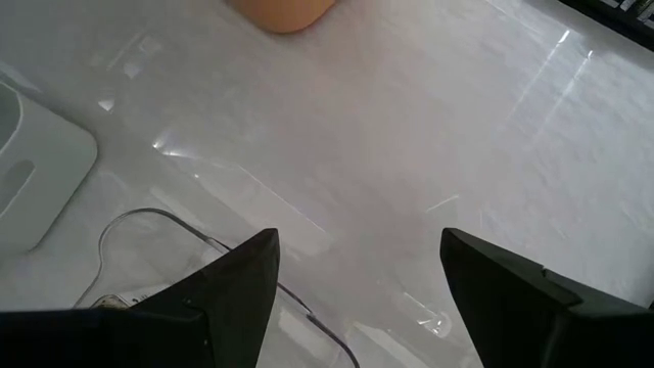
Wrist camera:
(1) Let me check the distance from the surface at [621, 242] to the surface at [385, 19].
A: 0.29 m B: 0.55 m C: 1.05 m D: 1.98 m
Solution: A
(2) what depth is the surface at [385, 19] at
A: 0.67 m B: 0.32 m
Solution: B
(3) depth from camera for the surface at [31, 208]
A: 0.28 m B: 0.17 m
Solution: A
